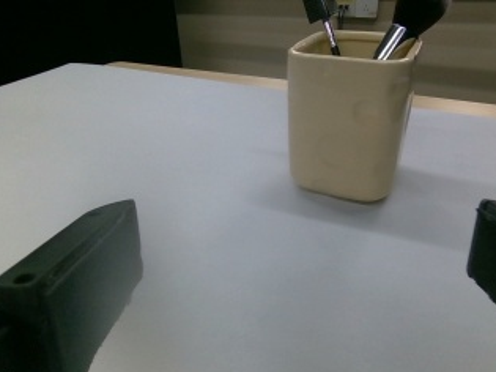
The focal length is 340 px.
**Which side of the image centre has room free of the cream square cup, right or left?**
left

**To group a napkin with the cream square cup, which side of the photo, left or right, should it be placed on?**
right

